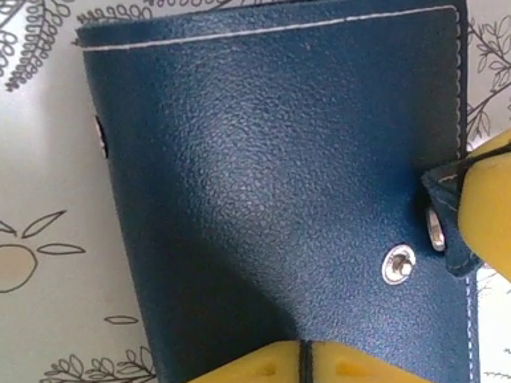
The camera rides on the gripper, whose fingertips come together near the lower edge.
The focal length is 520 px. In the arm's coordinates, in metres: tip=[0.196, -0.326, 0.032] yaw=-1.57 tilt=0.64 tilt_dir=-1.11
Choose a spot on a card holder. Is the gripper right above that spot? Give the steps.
Card holder: at (264, 164)
Going straight down, the gripper lands at: (257, 330)
Gap right in the image ≈ -0.007 m
Gap up in the image ≈ 0.038 m
Image right, in the arm's axes = (cos(yaw), sin(yaw)) = (cos(-1.57), sin(-1.57)) = (0.001, -1.000)
Image up, in the arm's axes = (-sin(yaw), cos(yaw)) = (1.000, 0.001)
Move = gap right × image right + gap up × image up = -0.007 × (0.001, -1.000) + 0.038 × (1.000, 0.001) = (0.038, 0.007) m
New position = tip + move = (0.196, -0.326) + (0.038, 0.007) = (0.234, -0.319) m
Length of the move = √(0.038² + 0.007²) = 0.039 m
Lined up (within 0.02 m)? 0.039 ≥ 0.02, so no
